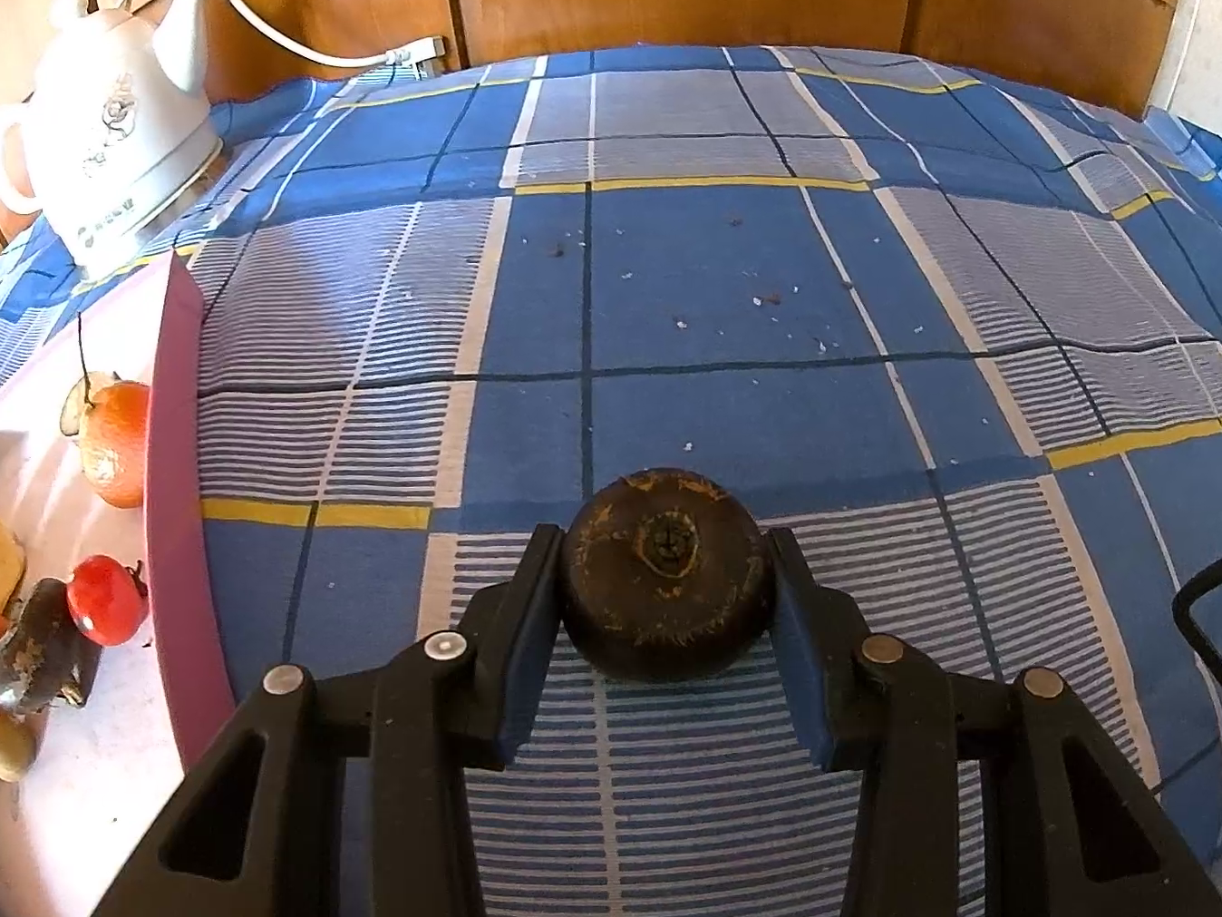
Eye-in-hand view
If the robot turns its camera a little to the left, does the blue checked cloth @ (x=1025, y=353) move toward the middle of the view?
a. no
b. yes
a
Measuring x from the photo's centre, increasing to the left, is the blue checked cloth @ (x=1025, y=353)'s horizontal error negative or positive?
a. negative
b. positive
a
